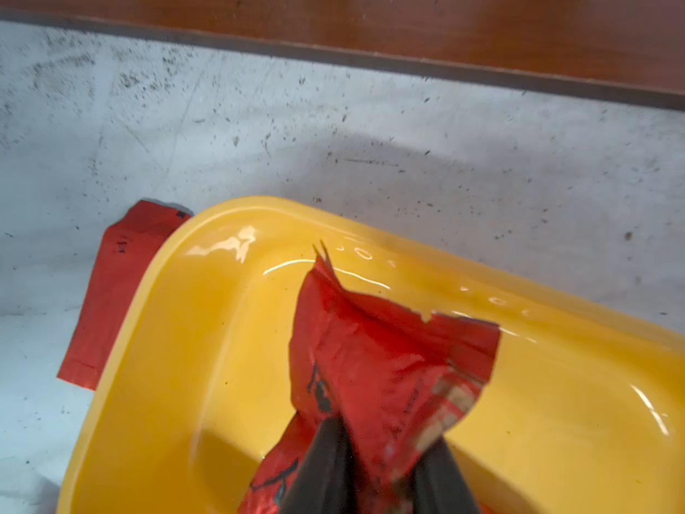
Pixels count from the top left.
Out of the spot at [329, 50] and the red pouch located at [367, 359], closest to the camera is the red pouch located at [367, 359].
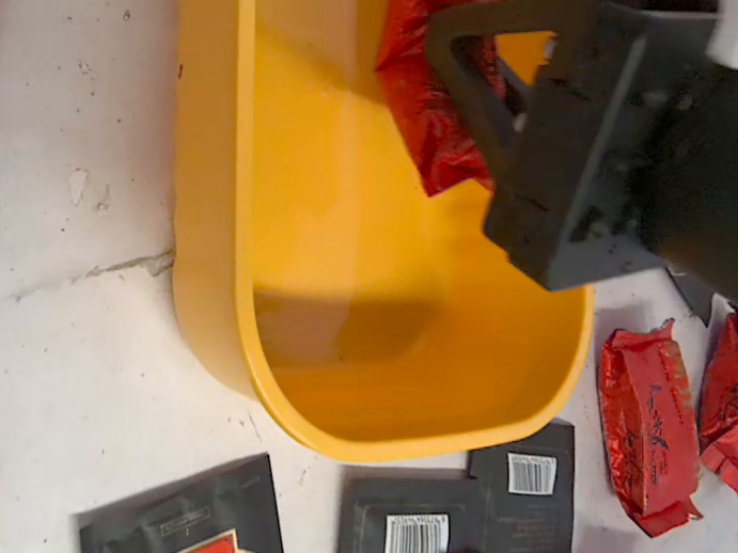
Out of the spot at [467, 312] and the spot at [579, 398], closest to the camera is the spot at [467, 312].
